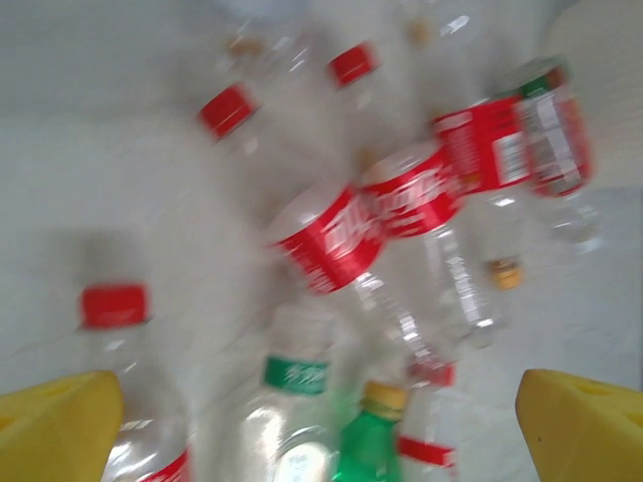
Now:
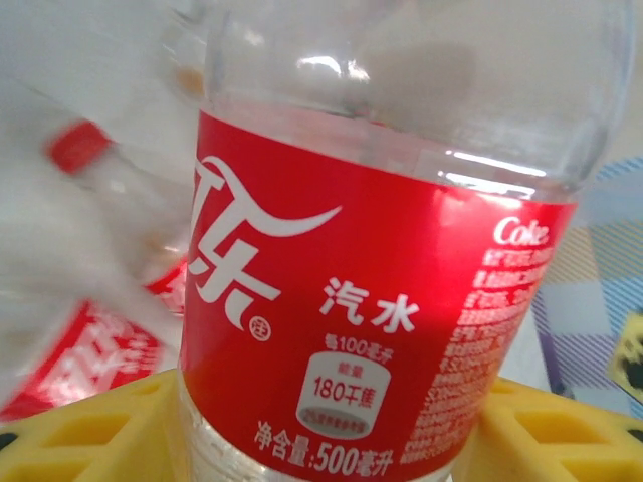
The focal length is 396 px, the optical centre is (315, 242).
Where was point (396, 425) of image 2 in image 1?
out of view
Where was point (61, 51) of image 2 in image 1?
out of view
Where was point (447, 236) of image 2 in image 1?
out of view
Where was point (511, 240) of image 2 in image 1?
out of view
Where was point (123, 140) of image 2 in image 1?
hidden
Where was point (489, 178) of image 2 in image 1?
out of view
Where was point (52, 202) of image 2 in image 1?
[311, 107]
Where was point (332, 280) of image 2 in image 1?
out of view
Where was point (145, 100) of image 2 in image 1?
[382, 42]
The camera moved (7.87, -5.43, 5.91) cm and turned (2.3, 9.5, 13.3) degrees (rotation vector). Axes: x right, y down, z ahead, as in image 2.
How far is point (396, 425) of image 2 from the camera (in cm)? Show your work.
Match in image 1: out of view, so can't triangulate
Depth ≈ 5.8 cm
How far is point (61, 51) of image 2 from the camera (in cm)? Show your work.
Match in image 1: out of view, so can't triangulate
Depth ≈ 23.6 cm
